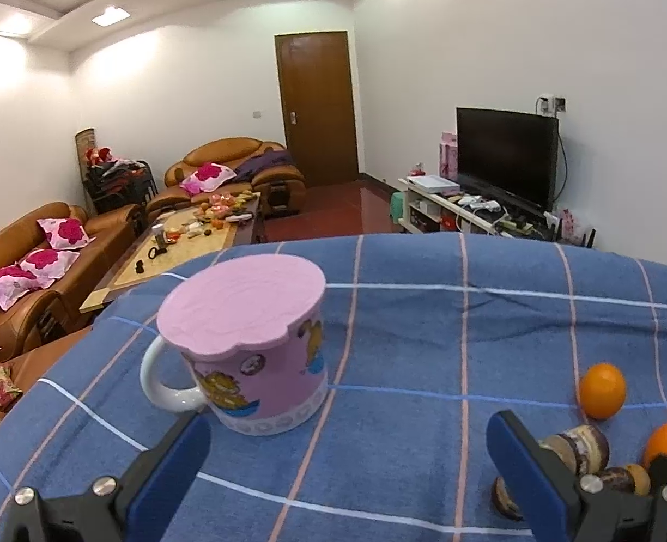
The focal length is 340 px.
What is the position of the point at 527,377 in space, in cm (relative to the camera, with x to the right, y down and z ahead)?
(13.8, 7.1, 19.8)

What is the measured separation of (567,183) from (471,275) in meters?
1.494

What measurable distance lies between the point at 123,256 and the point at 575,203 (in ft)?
7.727

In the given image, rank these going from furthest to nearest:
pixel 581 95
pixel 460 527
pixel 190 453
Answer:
pixel 581 95 → pixel 460 527 → pixel 190 453

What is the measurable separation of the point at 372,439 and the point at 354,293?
12.7 centimetres

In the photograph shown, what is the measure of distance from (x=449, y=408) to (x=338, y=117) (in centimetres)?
437.1

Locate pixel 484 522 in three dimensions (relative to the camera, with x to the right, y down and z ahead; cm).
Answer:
(7.5, 12.2, 11.8)

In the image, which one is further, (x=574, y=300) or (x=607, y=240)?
(x=607, y=240)

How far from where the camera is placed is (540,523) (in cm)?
5.3

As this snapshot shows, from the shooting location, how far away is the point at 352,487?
150 mm

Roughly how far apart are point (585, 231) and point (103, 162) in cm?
435.5

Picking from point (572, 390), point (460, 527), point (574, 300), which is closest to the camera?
point (460, 527)

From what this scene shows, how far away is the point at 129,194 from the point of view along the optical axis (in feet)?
10.268

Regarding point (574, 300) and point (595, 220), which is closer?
point (574, 300)

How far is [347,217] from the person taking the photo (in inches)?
123.26

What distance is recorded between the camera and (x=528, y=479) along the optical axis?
0.065 meters

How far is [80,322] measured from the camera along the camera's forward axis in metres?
1.608

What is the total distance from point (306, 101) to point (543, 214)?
3.416m

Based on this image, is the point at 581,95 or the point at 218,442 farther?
the point at 581,95

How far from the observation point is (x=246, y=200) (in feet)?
6.973

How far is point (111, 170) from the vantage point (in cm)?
302.7

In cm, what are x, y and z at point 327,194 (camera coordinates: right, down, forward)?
(-7.2, -92.4, 393.7)

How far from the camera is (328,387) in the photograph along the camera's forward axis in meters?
0.224
